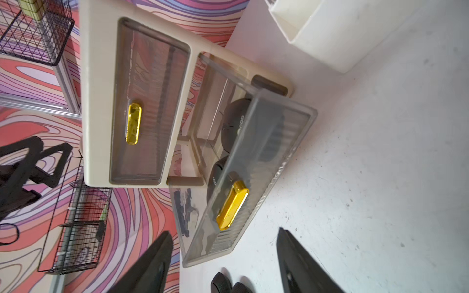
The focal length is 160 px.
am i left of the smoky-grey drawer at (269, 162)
yes
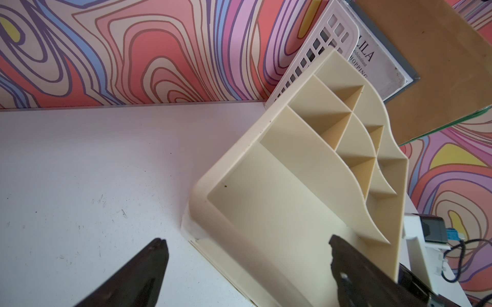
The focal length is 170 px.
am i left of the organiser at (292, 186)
yes
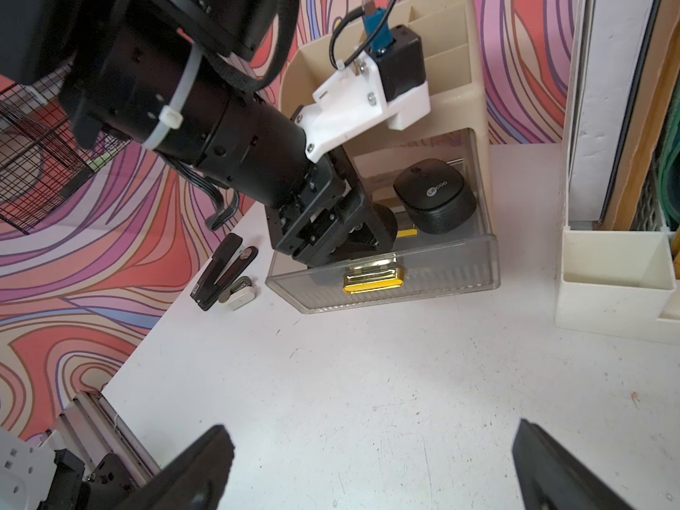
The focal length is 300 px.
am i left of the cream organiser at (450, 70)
yes
